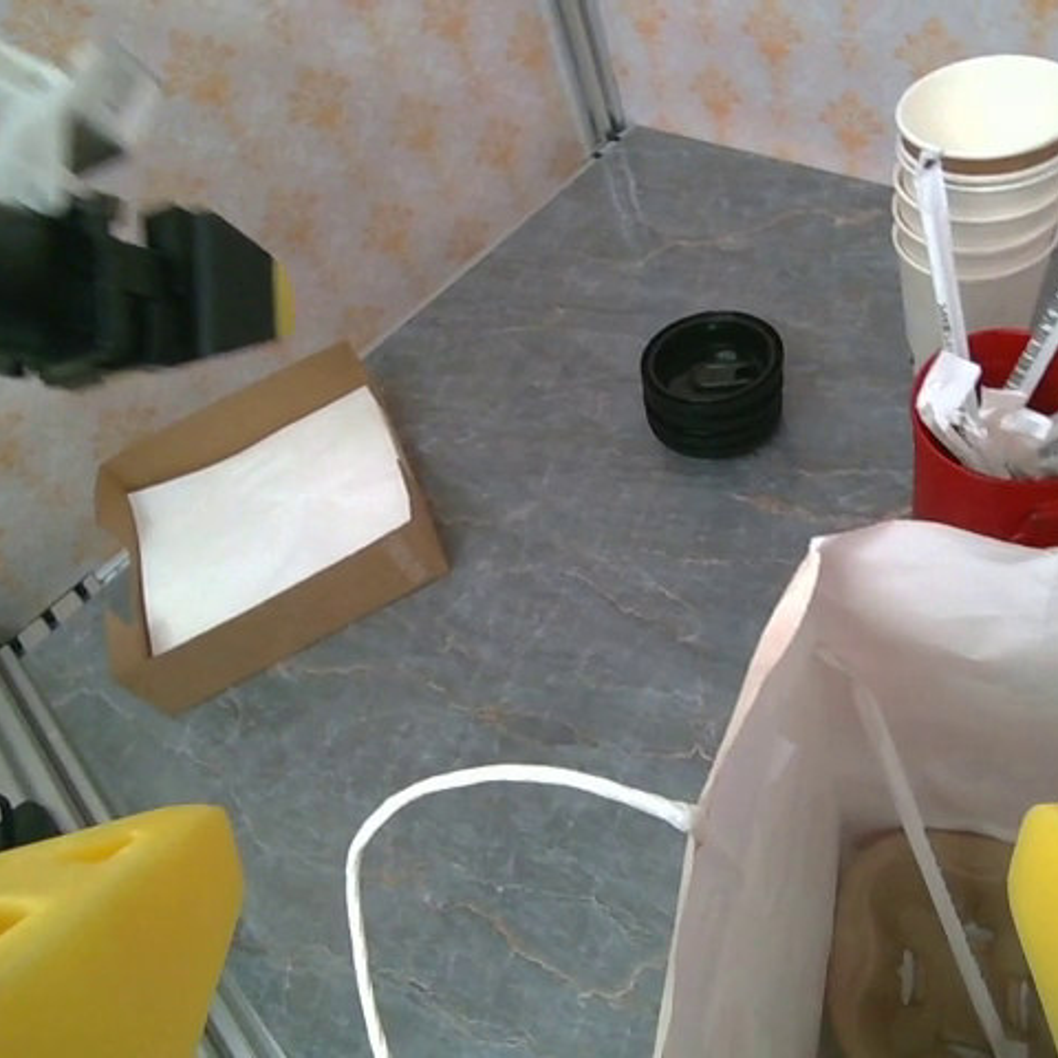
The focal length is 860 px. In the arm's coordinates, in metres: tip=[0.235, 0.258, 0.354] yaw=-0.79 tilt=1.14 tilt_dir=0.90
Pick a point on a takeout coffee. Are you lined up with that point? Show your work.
Takeout coffee: at (911, 970)
Spot straight below the gripper: below the image
Gap right in the image ~ 0.042 m
Gap up in the image ~ 0.045 m
Image right, in the arm's axes = (cos(yaw), sin(yaw)) = (cos(-0.79), sin(-0.79)) = (0.704, -0.710)
Image up, in the arm's axes = (-sin(yaw), cos(yaw)) = (0.710, 0.704)
Move = gap right * image right + gap up * image up = 0.042 * (0.704, -0.710) + 0.045 * (0.710, 0.704) = (0.062, 0.002) m
Goal = tip + move = (0.235, 0.258) + (0.062, 0.002) = (0.297, 0.260) m
Length of the move = sqrt(0.062**2 + 0.002**2) = 0.062 m
Lined up (within 0.02 m)? 0.062 >= 0.02, so no
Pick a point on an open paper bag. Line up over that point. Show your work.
Open paper bag: at (966, 664)
Spot straight below the gripper: below the image
Gap right in the image ~ 0.060 m
Gap up in the image ~ 0.077 m
Image right, in the arm's axes = (cos(yaw), sin(yaw)) = (cos(-0.79), sin(-0.79)) = (0.704, -0.710)
Image up, in the arm's axes = (-sin(yaw), cos(yaw)) = (0.710, 0.704)
Move = gap right * image right + gap up * image up = 0.060 * (0.704, -0.710) + 0.077 * (0.710, 0.704) = (0.097, 0.012) m
Goal = tip + move = (0.235, 0.258) + (0.097, 0.012) = (0.332, 0.270) m
Length of the move = sqrt(0.097**2 + 0.012**2) = 0.098 m
Already lined up (within 0.02 m)? 0.098 >= 0.02, so no
